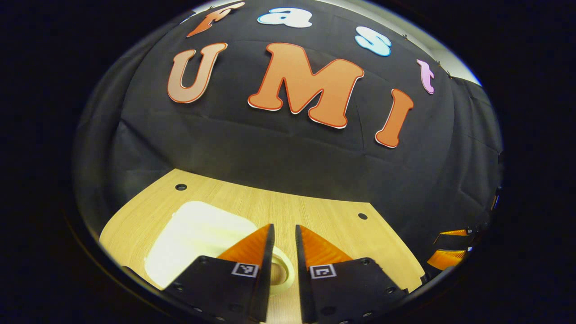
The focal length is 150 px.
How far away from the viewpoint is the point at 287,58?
366 millimetres

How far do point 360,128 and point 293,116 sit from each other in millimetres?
266

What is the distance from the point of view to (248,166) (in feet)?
1.944

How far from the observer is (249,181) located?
0.631 metres

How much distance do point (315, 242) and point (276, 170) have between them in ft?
1.668

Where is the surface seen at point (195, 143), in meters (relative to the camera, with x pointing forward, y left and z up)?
(0.535, 0.403, 0.105)

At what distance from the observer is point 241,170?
60.4cm

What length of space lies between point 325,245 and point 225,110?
21.57 inches

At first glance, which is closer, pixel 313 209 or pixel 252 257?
pixel 252 257

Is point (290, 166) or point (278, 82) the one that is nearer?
point (278, 82)

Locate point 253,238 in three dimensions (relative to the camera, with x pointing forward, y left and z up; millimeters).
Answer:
(107, 30, -73)

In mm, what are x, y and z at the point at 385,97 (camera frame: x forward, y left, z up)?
(422, -395, 305)

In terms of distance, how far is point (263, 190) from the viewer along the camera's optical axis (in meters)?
0.683

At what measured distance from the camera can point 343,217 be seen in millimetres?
611

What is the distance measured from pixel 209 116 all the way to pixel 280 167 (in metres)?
0.379

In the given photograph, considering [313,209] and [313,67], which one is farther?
[313,209]

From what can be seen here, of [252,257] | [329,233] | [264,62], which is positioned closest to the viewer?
[252,257]

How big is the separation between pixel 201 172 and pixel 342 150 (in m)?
0.648

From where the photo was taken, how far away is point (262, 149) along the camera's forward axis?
1.812 ft

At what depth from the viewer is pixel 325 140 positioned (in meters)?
0.531

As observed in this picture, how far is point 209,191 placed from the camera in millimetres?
566

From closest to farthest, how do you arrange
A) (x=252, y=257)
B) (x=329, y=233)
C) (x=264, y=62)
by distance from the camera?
(x=252, y=257), (x=264, y=62), (x=329, y=233)

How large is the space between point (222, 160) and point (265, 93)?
1.184 ft
